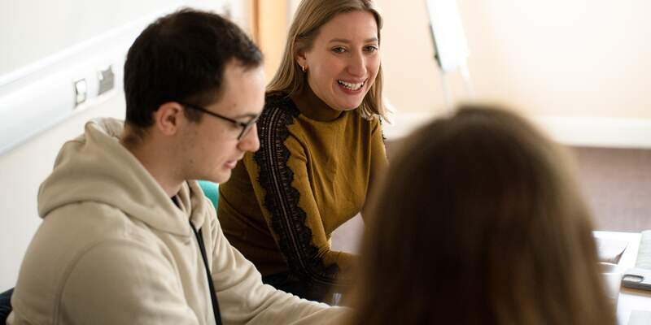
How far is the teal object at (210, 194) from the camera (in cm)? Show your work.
Edges: (198, 182), (218, 207)
Real span ≈ 8.3 cm
Span in pixels = √((218 - 198)² + (207 - 182)²) = 32 px
Focal length ≈ 860 px
Distance from the camera = focal length · real span / span in pixels = 860 · 8.3 / 32 = 223.1 cm
